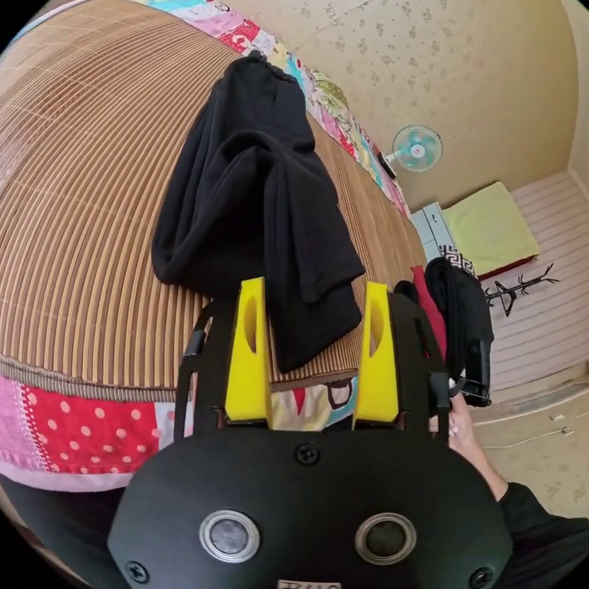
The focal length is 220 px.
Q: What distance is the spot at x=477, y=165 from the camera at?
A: 1478 mm
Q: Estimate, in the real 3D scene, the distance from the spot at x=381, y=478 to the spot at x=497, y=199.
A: 2922 mm
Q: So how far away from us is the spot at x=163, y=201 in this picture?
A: 204 mm
